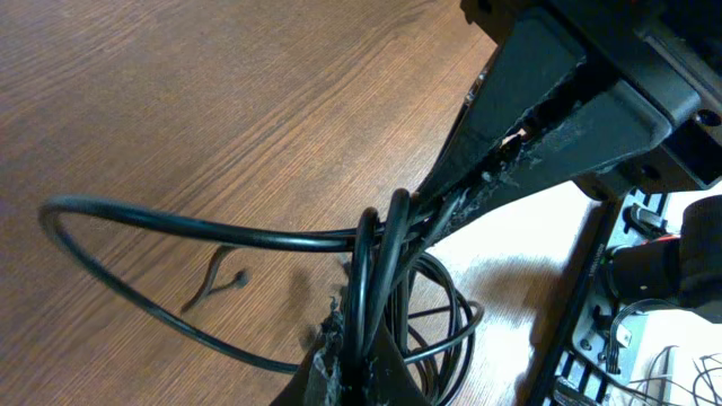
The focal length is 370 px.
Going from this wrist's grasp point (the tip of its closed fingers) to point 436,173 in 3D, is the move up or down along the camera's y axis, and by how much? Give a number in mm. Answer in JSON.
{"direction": "up", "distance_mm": 43}

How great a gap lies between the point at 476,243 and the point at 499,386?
0.133 meters

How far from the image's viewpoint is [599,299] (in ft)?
1.172

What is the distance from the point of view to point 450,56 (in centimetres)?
44.3

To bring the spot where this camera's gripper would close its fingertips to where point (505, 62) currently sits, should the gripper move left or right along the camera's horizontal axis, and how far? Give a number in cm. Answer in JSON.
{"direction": "right", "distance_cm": 4.0}

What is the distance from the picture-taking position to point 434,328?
33.1 centimetres

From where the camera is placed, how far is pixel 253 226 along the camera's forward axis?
0.315 meters

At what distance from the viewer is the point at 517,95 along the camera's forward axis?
100 millimetres

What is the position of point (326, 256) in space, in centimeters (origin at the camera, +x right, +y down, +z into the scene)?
(-3.1, 4.7, 32.4)

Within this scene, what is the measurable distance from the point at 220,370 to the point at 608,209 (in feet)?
1.449

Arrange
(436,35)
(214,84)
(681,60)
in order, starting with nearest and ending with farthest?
1. (681,60)
2. (214,84)
3. (436,35)

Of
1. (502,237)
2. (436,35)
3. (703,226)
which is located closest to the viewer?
(703,226)

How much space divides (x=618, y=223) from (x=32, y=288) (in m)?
0.535

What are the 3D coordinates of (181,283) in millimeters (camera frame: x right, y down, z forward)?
(-142, 62, 285)

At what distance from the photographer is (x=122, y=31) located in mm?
338

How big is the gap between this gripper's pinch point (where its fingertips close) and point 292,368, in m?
0.221

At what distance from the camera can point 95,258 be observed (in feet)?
0.900

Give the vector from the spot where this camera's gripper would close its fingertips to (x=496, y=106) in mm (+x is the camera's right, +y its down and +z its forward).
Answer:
(39, -61, 7)

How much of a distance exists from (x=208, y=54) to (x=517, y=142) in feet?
1.114

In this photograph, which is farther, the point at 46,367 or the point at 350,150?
the point at 350,150

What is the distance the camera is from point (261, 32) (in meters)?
0.380

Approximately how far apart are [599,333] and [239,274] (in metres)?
0.339

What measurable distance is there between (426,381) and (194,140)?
0.288m

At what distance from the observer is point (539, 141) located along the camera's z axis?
0.101 m

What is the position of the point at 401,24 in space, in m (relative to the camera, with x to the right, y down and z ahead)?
(0.047, -0.216, 0.438)

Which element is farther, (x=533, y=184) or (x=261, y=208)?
(x=261, y=208)

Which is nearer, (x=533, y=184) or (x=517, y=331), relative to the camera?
(x=533, y=184)
